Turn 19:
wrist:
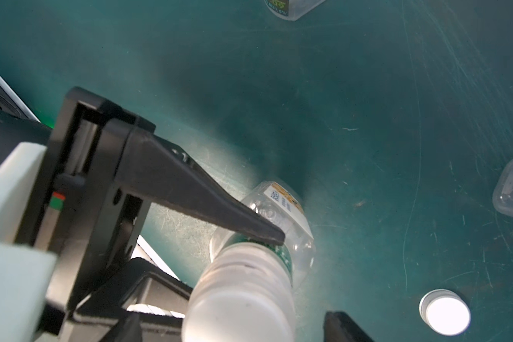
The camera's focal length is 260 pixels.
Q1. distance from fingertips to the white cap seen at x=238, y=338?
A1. 0.8 centimeters

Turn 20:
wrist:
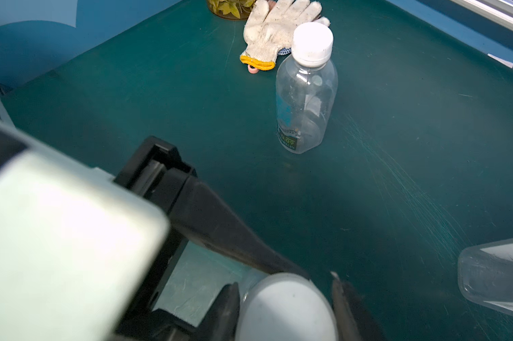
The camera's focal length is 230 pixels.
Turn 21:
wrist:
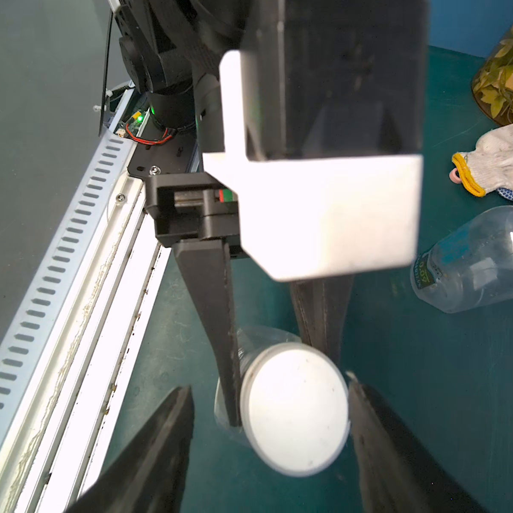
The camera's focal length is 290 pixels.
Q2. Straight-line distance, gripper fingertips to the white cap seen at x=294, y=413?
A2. 1.5 centimeters

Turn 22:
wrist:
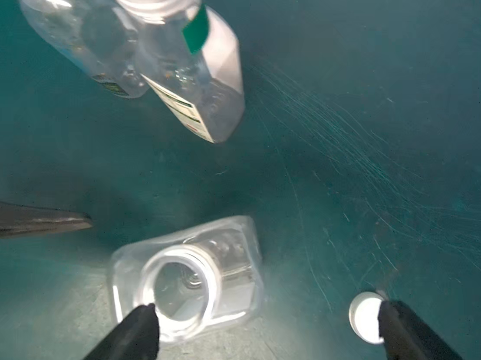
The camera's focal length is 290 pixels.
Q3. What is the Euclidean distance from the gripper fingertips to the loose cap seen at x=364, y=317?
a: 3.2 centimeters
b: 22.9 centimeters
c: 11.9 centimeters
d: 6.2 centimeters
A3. b: 22.9 centimeters

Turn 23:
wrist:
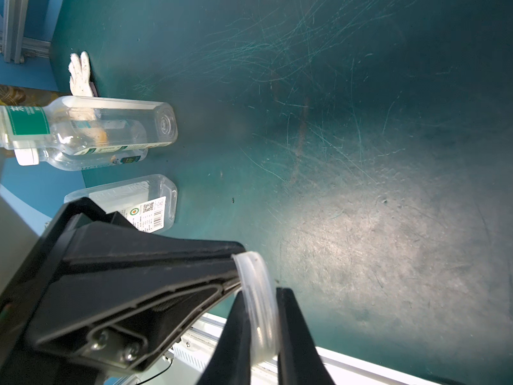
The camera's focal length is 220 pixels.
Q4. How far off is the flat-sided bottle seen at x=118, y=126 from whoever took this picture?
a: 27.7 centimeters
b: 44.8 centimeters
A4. a: 27.7 centimeters

